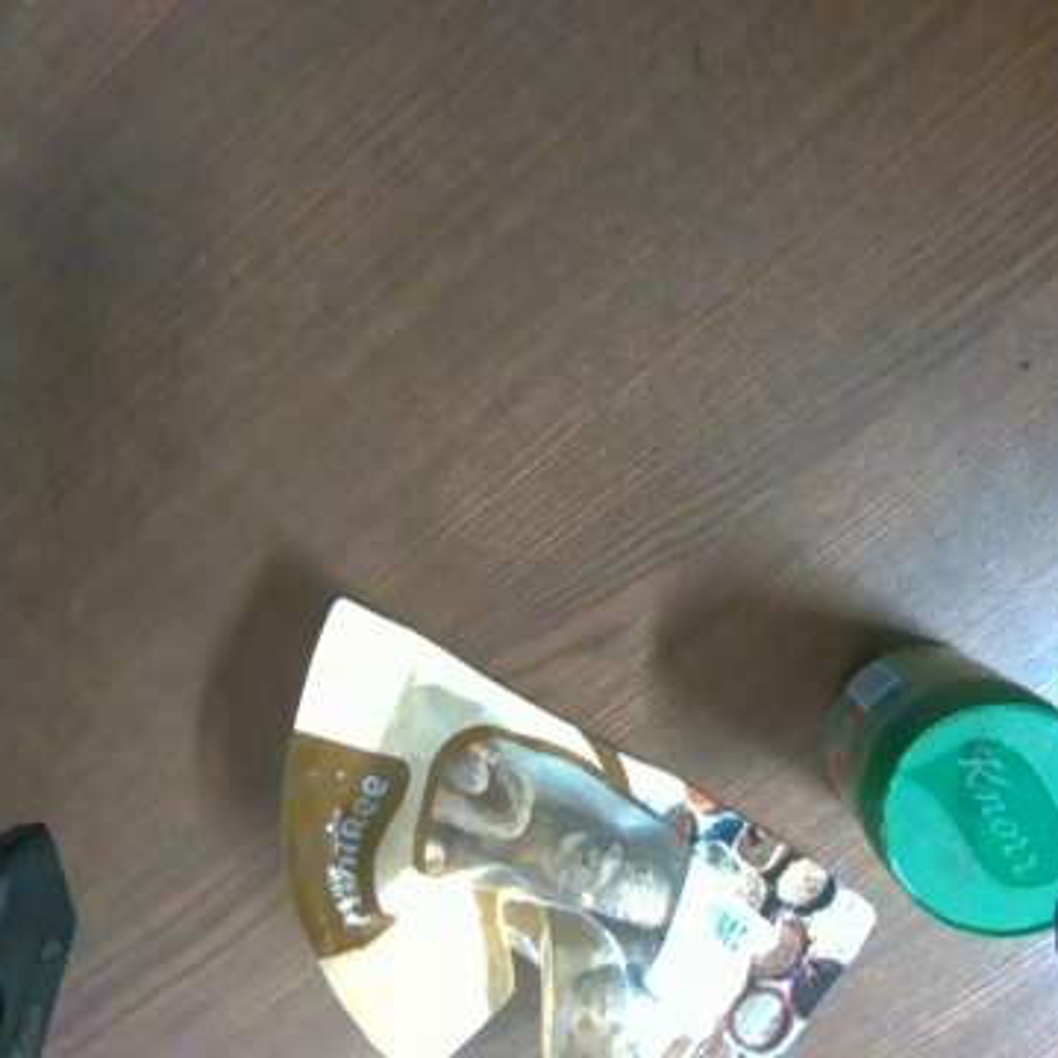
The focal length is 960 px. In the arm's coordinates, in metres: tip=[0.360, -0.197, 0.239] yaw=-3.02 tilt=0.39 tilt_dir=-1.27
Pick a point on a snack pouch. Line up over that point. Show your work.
Snack pouch: at (486, 839)
Spot straight below the gripper: (625, 591)
Offset right in the image ≈ -0.044 m
Offset up in the image ≈ -0.078 m
Image right, in the arm's axes = (cos(yaw), sin(yaw)) = (cos(-3.02), sin(-3.02)) = (-0.993, -0.121)
Image up, in the arm's axes = (-sin(yaw), cos(yaw)) = (0.121, -0.993)
Move = offset right · image right + offset up · image up = -0.044 · (-0.993, -0.121) + (-0.078) · (0.121, -0.993) = (0.034, 0.083) m
Goal = tip + move = (0.360, -0.197) + (0.034, 0.083) = (0.394, -0.114) m
Distance to move = √(0.034² + 0.083²) = 0.090 m
Lined up before the move (within 0.02 m)? 0.090 ≥ 0.02, so no
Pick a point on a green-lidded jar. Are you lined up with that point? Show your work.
Green-lidded jar: at (977, 777)
Spot straight below the gripper: (625, 591)
Offset right in the image ≈ 0.096 m
Offset up in the image ≈ -0.039 m
Image right, in the arm's axes = (cos(yaw), sin(yaw)) = (cos(-3.02), sin(-3.02)) = (-0.993, -0.121)
Image up, in the arm's axes = (-sin(yaw), cos(yaw)) = (0.121, -0.993)
Move = offset right · image right + offset up · image up = 0.096 · (-0.993, -0.121) + (-0.039) · (0.121, -0.993) = (-0.100, 0.027) m
Goal = tip + move = (0.360, -0.197) + (-0.100, 0.027) = (0.260, -0.170) m
Distance to move = √((-0.100)² + 0.027²) = 0.104 m
Lined up (within 0.02 m)? 0.104 ≥ 0.02, so no
